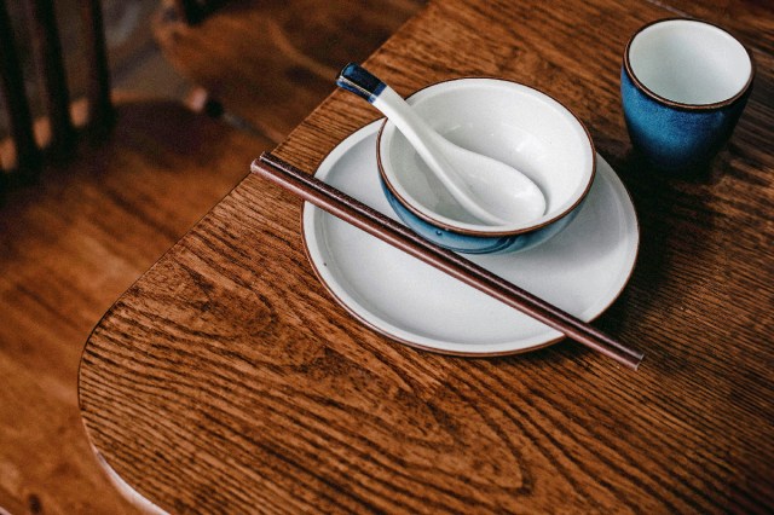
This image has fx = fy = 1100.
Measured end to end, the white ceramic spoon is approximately 13.4cm.
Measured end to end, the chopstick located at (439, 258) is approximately 21.5cm.
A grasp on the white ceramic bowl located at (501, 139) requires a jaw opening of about 11.6cm.
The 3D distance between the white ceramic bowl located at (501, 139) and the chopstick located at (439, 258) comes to 10.7cm.
